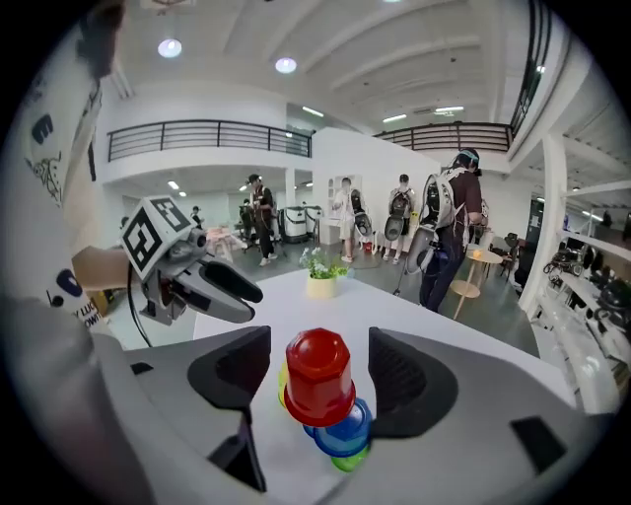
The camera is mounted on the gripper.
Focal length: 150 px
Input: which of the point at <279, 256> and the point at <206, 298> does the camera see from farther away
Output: The point at <279, 256>.
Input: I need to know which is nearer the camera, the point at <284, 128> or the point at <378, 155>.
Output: The point at <378, 155>.
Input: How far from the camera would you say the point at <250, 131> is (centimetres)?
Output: 320 cm.
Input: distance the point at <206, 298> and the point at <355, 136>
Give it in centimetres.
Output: 453 cm.
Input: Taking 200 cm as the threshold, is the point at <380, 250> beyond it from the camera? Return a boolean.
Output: True
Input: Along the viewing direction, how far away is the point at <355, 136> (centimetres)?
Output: 326 cm.
